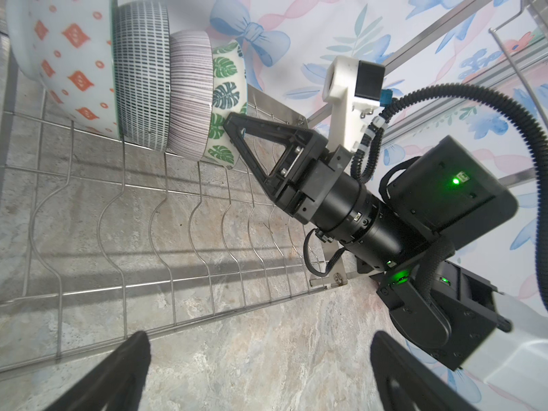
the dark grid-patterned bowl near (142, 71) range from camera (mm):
160
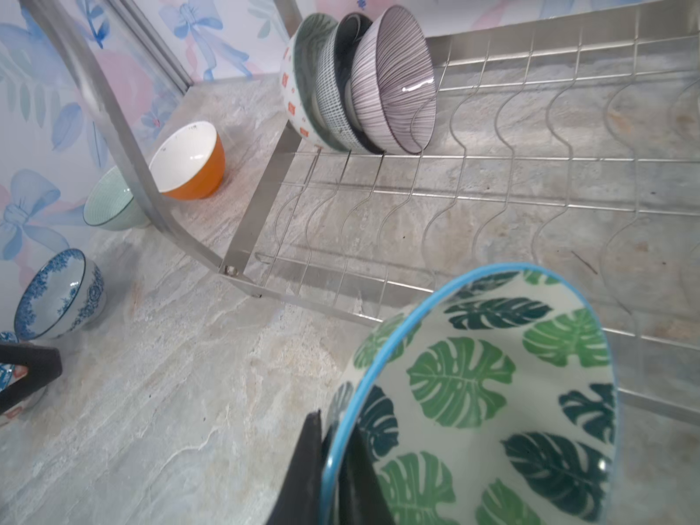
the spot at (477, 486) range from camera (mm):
121
